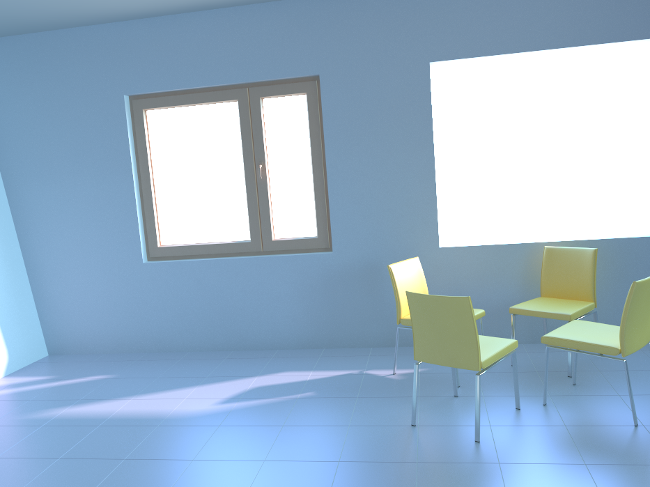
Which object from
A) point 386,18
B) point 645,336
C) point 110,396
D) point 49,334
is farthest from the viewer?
point 49,334

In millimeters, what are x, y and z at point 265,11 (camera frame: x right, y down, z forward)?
(-419, -1622, 4320)

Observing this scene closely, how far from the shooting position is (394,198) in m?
4.35

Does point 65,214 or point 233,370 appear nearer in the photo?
point 233,370

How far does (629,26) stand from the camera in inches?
156

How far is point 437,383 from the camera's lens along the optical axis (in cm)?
370

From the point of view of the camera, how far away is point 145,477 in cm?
280

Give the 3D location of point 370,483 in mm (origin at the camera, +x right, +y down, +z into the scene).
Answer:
(194, 1012, 2609)

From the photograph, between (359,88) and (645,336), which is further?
(359,88)

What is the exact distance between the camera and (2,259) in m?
4.65

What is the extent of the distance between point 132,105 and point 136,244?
105 cm

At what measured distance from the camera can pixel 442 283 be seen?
172 inches

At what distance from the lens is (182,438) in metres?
3.19

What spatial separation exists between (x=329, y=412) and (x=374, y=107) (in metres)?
2.10

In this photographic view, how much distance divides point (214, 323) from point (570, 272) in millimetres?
2557

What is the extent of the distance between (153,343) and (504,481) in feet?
10.1

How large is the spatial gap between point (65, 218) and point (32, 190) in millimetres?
345

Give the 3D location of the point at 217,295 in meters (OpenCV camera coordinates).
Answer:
(-0.82, 0.39, 4.66)

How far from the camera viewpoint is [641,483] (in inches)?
96.8

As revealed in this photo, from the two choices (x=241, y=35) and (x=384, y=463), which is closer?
(x=384, y=463)

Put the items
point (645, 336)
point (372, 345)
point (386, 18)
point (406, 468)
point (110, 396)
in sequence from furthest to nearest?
point (372, 345)
point (386, 18)
point (110, 396)
point (645, 336)
point (406, 468)

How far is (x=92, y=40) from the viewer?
4.55 metres

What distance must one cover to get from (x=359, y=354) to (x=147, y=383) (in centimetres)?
146
